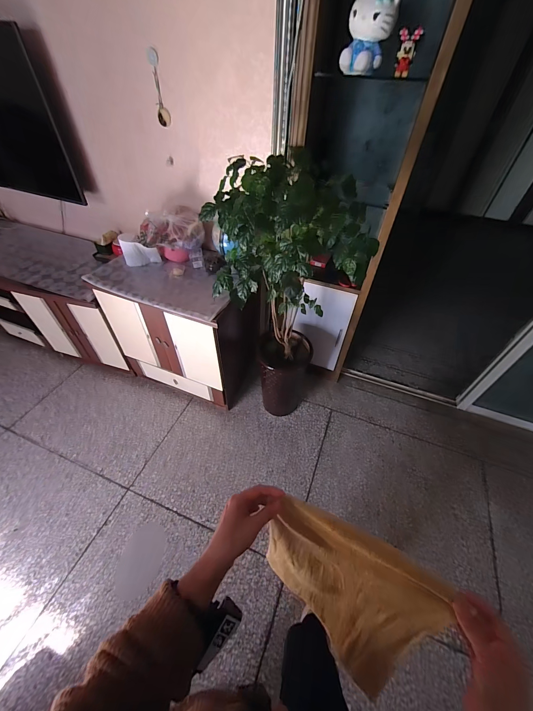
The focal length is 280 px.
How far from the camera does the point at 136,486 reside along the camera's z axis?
4.279 feet

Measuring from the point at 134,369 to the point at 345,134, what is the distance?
1.597 metres

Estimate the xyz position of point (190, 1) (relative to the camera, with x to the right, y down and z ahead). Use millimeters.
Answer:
(-243, -1129, 893)

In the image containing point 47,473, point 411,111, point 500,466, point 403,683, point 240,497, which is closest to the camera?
point 240,497

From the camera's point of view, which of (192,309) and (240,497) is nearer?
(240,497)

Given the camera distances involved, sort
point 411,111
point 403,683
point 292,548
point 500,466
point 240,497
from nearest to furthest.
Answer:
1. point 240,497
2. point 292,548
3. point 403,683
4. point 411,111
5. point 500,466

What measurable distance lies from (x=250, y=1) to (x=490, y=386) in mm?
1902

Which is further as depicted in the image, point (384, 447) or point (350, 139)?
point (384, 447)

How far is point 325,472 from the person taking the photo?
55.67 inches

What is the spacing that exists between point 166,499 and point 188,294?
93.1cm

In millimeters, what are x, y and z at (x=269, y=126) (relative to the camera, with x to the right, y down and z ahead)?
(12, -829, 1011)

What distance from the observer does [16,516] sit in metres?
1.159

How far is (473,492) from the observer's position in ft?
4.443

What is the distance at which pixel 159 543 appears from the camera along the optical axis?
1.167 metres

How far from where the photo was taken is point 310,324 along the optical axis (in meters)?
1.590

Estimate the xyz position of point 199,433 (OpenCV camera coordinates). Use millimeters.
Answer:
(-362, 427, 1522)

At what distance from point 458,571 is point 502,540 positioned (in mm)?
262

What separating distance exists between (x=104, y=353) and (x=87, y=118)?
116.3 centimetres

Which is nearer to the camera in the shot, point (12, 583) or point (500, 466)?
point (12, 583)

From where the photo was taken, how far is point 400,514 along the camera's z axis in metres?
1.292

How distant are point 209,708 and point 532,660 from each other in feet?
4.490

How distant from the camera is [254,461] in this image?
1.441 meters

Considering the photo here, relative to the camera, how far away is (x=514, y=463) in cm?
149.4
